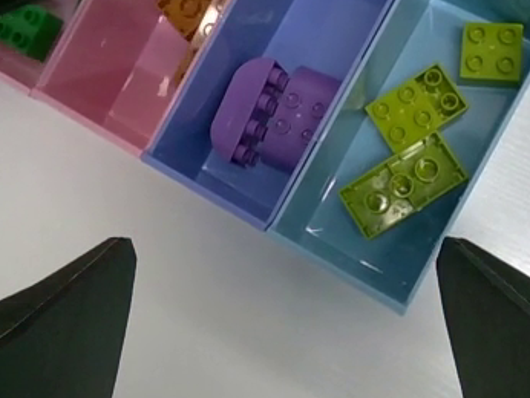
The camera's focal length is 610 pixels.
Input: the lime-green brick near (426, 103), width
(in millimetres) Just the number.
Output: 31
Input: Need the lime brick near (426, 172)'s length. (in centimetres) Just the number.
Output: 6.3
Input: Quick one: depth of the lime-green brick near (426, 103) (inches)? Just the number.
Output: 13.0
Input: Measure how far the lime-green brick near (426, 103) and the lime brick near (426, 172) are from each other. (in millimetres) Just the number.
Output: 38
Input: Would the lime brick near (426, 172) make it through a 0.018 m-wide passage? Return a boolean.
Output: false
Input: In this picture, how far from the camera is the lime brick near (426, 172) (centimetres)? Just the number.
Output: 32.6
